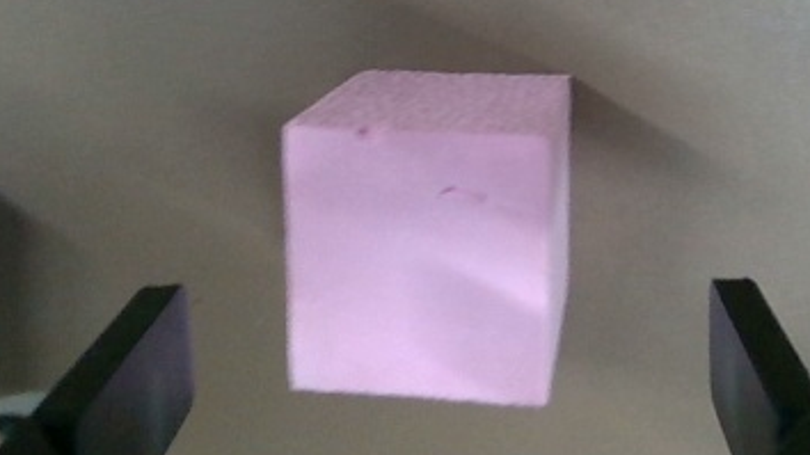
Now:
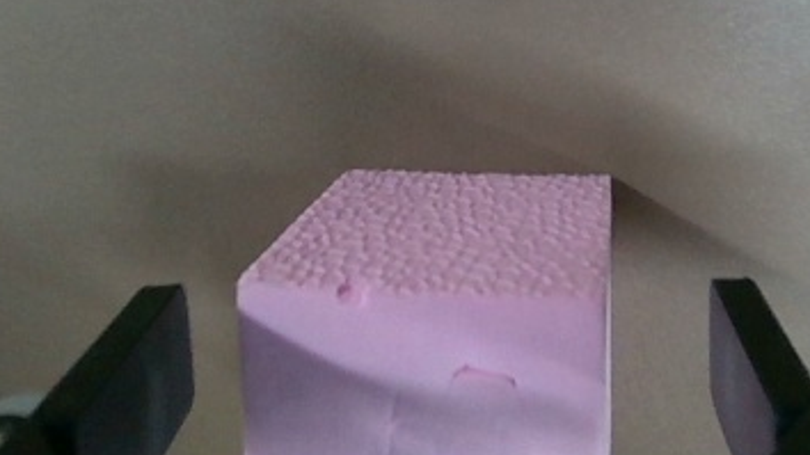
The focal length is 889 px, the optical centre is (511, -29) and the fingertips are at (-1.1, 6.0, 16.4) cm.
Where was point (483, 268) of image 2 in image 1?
[465, 121]
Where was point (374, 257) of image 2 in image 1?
[384, 115]
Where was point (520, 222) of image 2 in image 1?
[495, 99]
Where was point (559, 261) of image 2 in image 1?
[521, 118]
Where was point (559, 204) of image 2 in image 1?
[527, 89]
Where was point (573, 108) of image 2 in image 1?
[541, 24]
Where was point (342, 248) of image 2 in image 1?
[360, 110]
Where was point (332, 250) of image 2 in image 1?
[354, 111]
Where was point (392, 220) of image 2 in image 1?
[398, 97]
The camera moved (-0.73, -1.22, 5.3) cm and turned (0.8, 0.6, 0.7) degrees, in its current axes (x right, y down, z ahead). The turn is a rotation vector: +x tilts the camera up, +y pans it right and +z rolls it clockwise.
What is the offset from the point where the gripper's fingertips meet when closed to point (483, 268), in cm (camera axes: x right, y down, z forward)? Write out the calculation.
Match in image 1: (465, 121)
Lens distortion: small
With the camera's turn undone = (465, 121) rotated by (-0.8, -0.6, -0.7) degrees = (457, 134)
Disparity in y = 134 − 268 = -134 px
Pixels from centre = 134 − (-29) = 163 px
Depth = (focal length × move down − pixels from centre × move ahead) / disparity = (889 × (-1.22) − 163 × 5.3) / (-134) = (-1084.58 − 863.9) / (-134) = -1948.48 / (-134) = 14.5 cm
Right of the camera = (x − centre x) × depth / focal length = (483 − 511) × 14.5 / 889 = -0.5 cm
Down from the camera = (y − centre y) × depth / focal length = (268 − (-29)) × 14.5 / 889 = 4.8 cm
From the fingertips = (right, down, depth) − fingertips = (-0.5, 4.8, 14.5) − (-1.1, 6.0, 16.4) = (0.6, -1.2, -1.9) cm
Is that point where the fingertips would close? maybe
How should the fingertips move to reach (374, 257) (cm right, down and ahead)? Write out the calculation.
Match in image 1: (384, 115)
Lens distortion: small
With the camera's turn undone = (384, 115) rotated by (-0.8, -0.6, -0.7) degrees = (376, 130)
Disparity in y = 130 − 257 = -127 px
Pixels from centre = 130 − (-29) = 159 px
Depth = (focal length × move down − pixels from centre × move ahead) / disparity = (889 × (-1.22) − 159 × 5.3) / (-127) = (-1084.58 − 842.7) / (-127) = -1927.28 / (-127) = 15.2 cm
Right of the camera = (x − centre x) × depth / focal length = (374 − 511) × 15.2 / 889 = -2.3 cm
Down from the camera = (y − centre y) × depth / focal length = (257 − (-29)) × 15.2 / 889 = 4.9 cm
From the fingertips = (right, down, depth) − fingertips = (-2.3, 4.9, 15.2) − (-1.1, 6.0, 16.4) = (-1.2, -1.1, -1.2) cm
Is that point where the fingertips would close? maybe
